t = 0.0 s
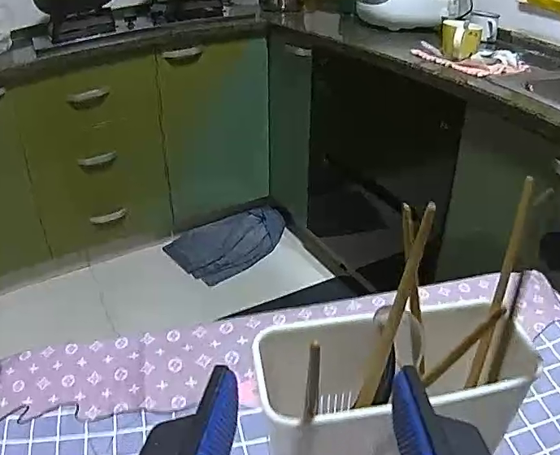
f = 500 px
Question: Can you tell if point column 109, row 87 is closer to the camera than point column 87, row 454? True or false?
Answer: false

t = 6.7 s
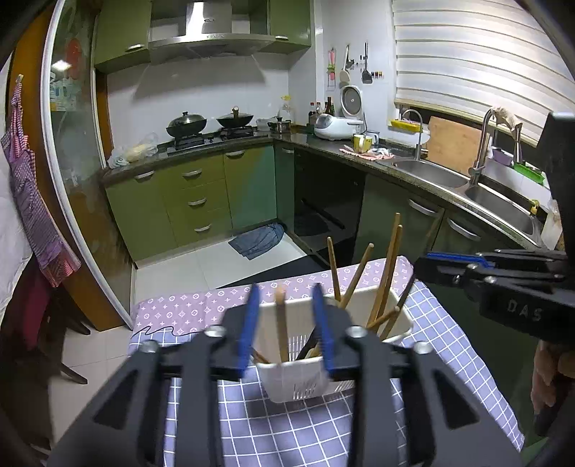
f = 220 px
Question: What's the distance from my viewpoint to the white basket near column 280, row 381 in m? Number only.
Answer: 0.17

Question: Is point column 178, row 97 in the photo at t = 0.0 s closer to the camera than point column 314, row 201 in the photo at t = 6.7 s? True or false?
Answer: false

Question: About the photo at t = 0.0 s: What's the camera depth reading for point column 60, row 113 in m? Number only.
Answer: 1.45

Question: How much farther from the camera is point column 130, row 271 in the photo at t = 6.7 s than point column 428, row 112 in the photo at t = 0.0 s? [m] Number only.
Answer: 0.27

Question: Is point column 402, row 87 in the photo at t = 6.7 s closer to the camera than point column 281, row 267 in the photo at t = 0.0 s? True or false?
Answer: true

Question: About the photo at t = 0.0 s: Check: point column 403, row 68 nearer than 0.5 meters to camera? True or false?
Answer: false

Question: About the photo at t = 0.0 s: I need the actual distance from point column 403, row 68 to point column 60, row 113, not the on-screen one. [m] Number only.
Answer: 1.04

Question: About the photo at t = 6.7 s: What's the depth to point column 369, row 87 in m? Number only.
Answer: 1.25

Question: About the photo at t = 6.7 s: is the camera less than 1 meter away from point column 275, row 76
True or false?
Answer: false

